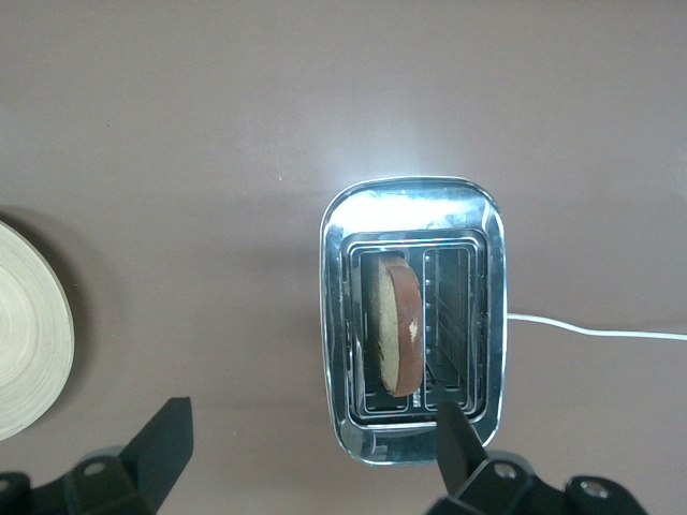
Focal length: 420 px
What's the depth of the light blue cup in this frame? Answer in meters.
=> not in view
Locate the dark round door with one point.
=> dark round door not visible
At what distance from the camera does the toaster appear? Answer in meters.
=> 0.328
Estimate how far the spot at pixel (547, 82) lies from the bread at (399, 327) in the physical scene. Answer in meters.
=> 0.385
